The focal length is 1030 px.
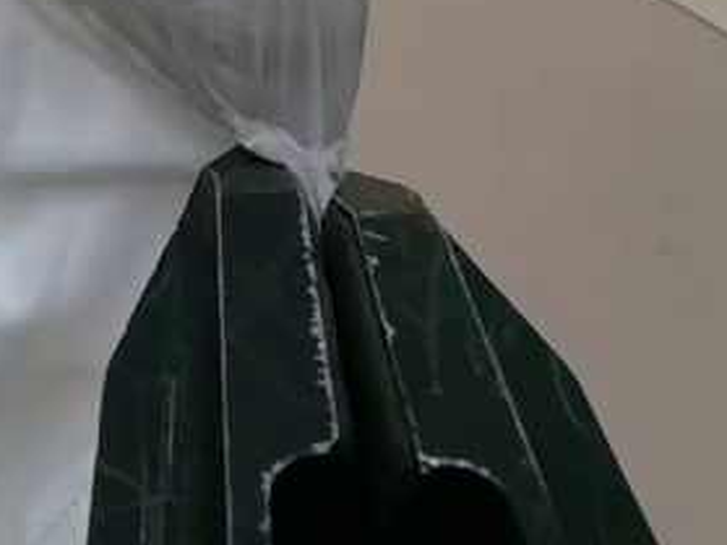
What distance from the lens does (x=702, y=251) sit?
0.866 ft

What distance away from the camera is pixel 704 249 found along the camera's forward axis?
0.867 feet

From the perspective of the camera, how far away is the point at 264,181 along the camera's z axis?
0.08 m

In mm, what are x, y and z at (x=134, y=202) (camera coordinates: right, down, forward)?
(-24, -7, 108)

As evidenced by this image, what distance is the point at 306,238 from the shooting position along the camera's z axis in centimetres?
7.6

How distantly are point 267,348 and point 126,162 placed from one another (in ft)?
0.15

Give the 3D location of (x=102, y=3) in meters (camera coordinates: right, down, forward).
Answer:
(-0.024, -0.025, 0.092)

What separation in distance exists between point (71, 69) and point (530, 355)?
60 millimetres

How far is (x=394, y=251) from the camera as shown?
2.97 inches

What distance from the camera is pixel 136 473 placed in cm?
6.1

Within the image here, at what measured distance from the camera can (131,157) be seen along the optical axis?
0.342 ft

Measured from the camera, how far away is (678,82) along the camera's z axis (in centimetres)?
29.1

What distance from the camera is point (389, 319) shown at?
0.230ft

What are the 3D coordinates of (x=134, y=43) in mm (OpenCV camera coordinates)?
(-21, -21, 93)

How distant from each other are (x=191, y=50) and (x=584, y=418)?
0.04 m

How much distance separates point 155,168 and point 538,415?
0.05 m
